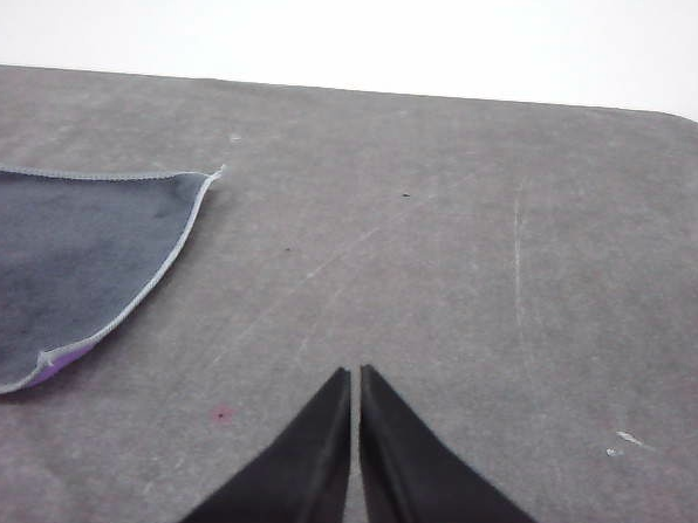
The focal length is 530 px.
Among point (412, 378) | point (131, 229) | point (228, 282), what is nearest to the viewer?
point (412, 378)

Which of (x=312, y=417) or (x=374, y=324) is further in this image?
(x=374, y=324)

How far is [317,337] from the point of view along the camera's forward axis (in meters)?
0.30

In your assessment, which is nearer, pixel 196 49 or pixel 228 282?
pixel 228 282

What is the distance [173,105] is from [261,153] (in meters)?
0.16

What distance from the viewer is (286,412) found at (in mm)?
255

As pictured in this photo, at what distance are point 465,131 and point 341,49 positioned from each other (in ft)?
0.66

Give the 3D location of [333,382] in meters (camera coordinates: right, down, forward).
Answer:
(-0.003, 0.026, 0.116)

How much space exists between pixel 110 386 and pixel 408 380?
0.15 meters

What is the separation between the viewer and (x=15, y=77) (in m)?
0.65

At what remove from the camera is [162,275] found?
334 millimetres

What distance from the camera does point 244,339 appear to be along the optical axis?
0.29m

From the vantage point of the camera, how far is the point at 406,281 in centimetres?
34.8

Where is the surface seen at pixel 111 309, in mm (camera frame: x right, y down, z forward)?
(-137, 28, 309)

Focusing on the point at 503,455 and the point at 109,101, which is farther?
the point at 109,101

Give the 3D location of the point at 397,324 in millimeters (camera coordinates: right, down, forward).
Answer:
(29, 37, 312)

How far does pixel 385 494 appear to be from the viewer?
0.08 metres

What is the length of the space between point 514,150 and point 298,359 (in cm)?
36.9

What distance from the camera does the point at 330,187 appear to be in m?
0.45

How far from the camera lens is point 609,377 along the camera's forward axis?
286 millimetres

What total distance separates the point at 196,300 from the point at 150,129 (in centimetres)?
28.9

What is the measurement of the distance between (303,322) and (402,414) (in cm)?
21.4

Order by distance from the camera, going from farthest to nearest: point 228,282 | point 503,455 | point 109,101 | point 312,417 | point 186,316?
point 109,101 > point 228,282 > point 186,316 > point 503,455 > point 312,417
